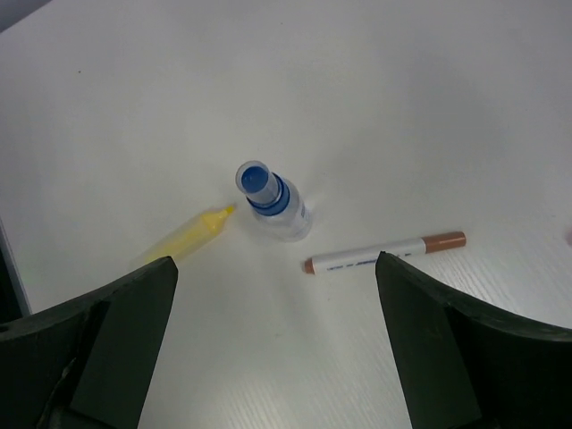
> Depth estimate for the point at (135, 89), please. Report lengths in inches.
13.5 in from the camera.
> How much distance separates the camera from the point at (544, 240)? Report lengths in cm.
Around 25.4 cm.
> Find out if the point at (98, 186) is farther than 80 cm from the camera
no
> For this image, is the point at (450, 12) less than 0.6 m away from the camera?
yes
